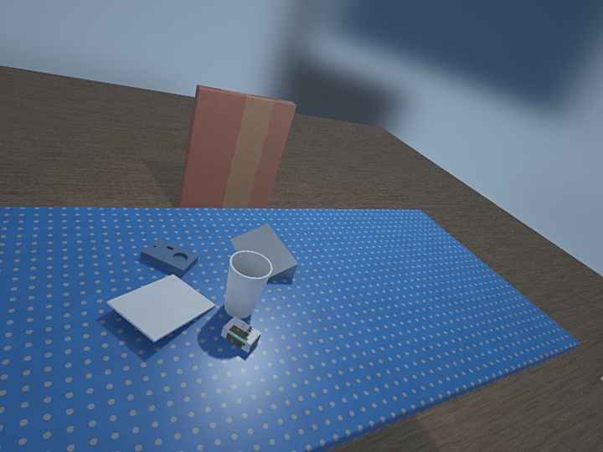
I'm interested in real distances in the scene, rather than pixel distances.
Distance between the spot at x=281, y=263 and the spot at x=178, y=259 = 22.2 cm
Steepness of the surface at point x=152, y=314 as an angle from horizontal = 8°
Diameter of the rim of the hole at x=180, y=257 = 3.0 cm
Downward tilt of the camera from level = 30°
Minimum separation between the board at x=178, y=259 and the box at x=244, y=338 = 15.2 cm
